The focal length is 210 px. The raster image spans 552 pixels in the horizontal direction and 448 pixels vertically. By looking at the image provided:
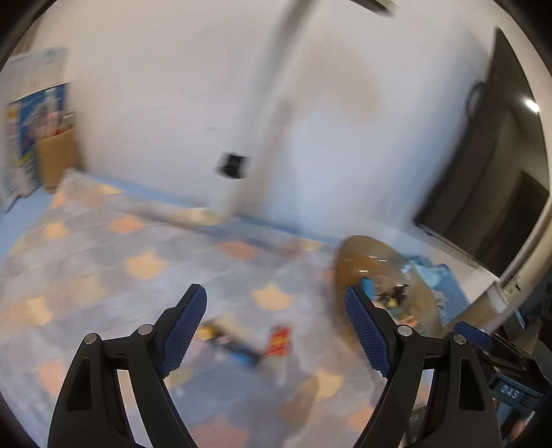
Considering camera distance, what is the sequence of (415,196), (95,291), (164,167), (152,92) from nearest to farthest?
(95,291) → (152,92) → (164,167) → (415,196)

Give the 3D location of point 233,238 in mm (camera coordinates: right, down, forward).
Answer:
(-62, 13, 327)

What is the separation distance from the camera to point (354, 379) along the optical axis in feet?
0.73

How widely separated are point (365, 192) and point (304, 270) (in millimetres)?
208

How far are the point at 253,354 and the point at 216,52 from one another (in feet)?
1.41

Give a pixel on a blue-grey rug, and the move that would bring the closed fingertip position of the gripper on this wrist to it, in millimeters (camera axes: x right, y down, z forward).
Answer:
(104,276), offset (-220, 25, 76)

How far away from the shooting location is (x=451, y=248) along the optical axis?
538 millimetres

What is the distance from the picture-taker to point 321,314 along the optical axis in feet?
0.98

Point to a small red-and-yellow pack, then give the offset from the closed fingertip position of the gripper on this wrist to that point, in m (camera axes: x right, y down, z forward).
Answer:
(278, 341), offset (0.006, 0.105, 0.110)

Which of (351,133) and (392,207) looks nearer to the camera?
(351,133)

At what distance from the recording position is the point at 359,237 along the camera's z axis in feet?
1.21

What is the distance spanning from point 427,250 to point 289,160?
1.683 ft

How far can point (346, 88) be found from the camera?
0.28 m

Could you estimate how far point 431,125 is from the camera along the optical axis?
30.9cm

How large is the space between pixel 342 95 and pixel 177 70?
277 mm

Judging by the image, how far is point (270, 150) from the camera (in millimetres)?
350

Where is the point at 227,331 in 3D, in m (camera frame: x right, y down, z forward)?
(-0.055, 0.121, 0.229)

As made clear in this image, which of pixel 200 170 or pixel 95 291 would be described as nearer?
pixel 95 291

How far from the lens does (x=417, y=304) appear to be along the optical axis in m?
0.36
